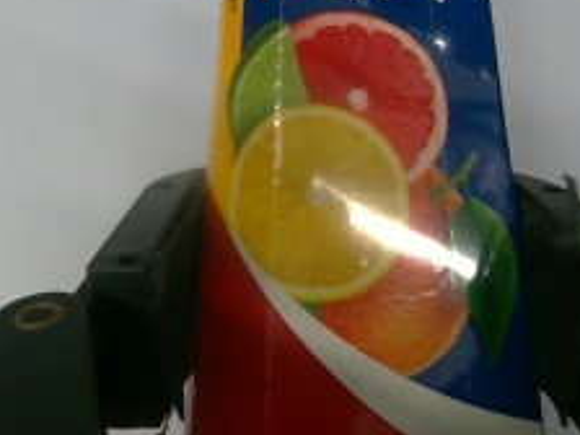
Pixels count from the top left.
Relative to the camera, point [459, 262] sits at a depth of 79 millimetres.
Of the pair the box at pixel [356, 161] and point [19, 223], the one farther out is point [19, 223].
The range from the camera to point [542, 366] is 82 millimetres.
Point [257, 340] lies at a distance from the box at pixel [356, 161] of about 29 millimetres.
